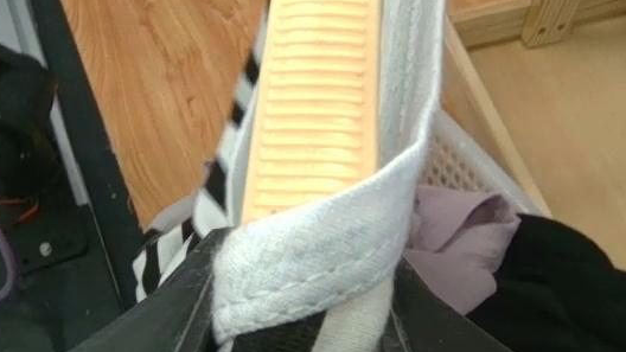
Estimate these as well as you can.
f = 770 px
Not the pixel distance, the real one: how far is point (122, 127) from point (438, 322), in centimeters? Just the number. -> 69.2
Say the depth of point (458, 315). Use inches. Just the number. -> 3.8
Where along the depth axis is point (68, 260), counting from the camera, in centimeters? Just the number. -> 66.6
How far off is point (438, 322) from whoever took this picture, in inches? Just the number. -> 3.8
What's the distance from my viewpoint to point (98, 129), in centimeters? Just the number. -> 75.3
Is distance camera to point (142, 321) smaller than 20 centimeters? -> yep
